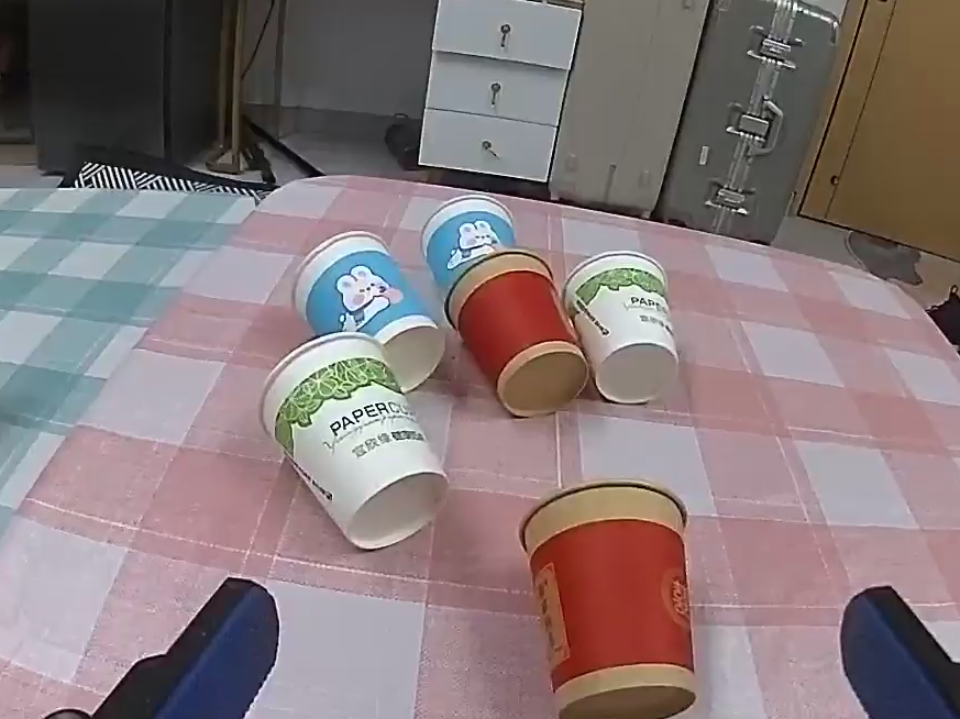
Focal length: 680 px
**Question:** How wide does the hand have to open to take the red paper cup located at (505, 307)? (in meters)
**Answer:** 0.059 meters

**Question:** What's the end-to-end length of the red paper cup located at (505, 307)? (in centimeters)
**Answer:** 10.2 centimeters

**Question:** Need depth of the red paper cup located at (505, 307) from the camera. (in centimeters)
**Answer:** 39.9 centimeters

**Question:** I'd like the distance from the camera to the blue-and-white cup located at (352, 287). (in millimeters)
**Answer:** 378 millimeters

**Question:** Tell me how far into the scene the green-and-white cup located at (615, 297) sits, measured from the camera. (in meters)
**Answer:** 0.428 meters

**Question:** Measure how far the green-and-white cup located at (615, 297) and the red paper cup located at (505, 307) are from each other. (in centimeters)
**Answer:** 7.5 centimeters

